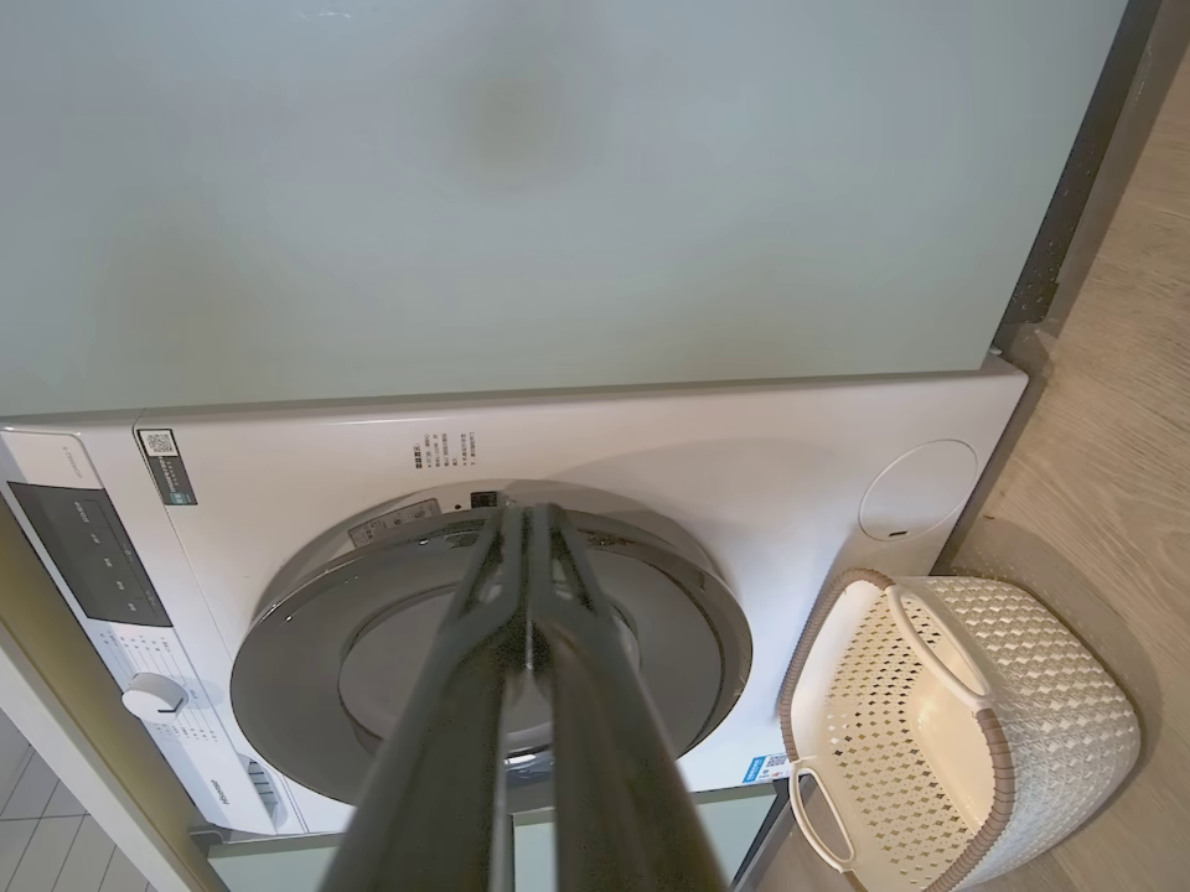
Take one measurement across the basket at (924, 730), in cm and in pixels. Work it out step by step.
Real span ≈ 32.0 cm
Edges: (782, 730), (1139, 730)
Span in the image = 1139 - 782 = 357 px
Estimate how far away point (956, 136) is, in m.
0.372
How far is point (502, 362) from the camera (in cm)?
41.1
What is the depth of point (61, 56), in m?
0.292
